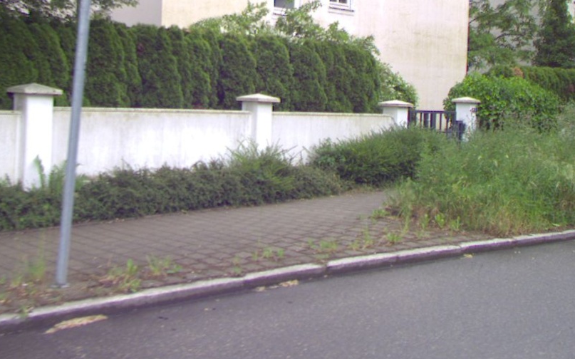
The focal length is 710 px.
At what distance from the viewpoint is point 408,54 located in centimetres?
2162

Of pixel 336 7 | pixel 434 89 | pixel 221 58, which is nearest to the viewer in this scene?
pixel 221 58

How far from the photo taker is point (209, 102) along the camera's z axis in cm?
1093

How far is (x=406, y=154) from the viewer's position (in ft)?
41.2

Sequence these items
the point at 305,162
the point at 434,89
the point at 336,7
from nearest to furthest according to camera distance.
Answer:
the point at 305,162, the point at 336,7, the point at 434,89

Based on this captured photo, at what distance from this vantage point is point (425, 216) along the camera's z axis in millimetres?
8529

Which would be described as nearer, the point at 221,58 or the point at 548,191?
the point at 548,191

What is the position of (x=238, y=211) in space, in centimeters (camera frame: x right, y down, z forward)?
(-63, 38, 889)

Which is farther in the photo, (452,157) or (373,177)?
(373,177)

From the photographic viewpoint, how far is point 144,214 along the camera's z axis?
27.5 ft

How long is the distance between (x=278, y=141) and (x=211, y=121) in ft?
4.94

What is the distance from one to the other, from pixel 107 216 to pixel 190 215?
100 centimetres

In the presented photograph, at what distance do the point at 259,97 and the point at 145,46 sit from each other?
6.40 ft

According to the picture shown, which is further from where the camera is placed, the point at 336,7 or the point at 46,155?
the point at 336,7

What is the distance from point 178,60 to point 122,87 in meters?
1.09

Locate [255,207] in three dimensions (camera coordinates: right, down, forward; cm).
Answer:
(-44, 35, 943)

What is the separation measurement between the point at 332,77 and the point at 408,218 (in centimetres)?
505

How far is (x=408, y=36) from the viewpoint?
21.6 m

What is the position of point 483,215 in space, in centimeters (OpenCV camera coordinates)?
(221, 37, 841)

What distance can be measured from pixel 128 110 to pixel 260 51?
3349 millimetres

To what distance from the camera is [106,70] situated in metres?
9.40

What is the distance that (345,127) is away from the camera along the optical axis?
12.9 metres

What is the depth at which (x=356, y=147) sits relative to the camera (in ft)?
39.3
